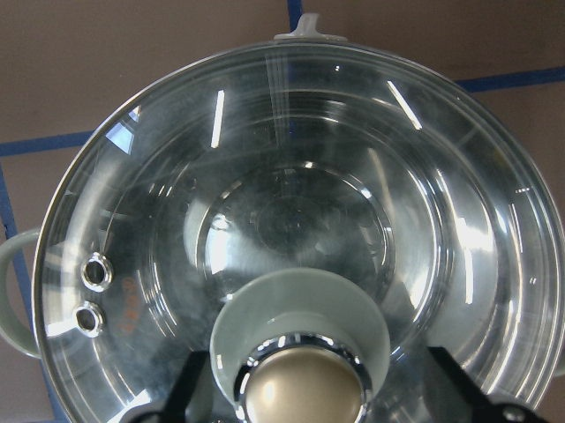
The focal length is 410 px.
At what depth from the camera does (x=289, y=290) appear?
0.476 feet

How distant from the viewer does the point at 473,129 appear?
6.75 inches

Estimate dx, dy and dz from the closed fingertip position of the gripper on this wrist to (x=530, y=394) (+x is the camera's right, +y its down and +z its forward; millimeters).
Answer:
(101, 26, 27)

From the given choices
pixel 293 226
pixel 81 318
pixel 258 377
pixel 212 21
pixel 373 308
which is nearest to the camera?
pixel 258 377

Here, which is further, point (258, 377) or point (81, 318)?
point (81, 318)

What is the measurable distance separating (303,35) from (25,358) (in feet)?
1.11

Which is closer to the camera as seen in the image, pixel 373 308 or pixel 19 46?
pixel 373 308

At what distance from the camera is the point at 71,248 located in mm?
182

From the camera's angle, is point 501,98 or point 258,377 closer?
point 258,377

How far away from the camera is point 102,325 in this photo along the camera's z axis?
0.20 meters

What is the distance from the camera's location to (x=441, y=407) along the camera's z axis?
0.13 m

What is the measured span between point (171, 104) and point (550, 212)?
16.5cm

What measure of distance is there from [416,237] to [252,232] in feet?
0.32

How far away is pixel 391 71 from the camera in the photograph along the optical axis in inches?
6.62

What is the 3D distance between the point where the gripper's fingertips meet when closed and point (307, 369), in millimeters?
38

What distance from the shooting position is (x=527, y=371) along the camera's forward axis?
18.8 centimetres

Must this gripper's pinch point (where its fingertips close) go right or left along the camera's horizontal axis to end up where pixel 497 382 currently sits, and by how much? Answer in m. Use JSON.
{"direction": "right", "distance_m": 0.091}

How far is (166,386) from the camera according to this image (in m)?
0.22

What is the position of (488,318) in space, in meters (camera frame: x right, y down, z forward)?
(0.100, 0.055, 0.202)

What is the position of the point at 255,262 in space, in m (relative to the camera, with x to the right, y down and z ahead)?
(-0.020, 0.033, 0.253)

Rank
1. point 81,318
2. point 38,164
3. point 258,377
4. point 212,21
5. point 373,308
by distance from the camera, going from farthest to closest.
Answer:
1. point 38,164
2. point 212,21
3. point 81,318
4. point 373,308
5. point 258,377

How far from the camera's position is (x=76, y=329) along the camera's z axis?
19.1cm

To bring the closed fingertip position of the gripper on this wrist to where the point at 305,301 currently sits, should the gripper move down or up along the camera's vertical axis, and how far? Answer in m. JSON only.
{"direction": "up", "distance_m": 0.027}

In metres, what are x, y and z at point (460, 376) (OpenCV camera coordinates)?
(0.053, 0.052, 0.125)

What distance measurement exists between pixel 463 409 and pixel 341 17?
0.839 ft

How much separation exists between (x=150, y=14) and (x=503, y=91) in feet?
0.84

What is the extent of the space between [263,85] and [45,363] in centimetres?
15.9
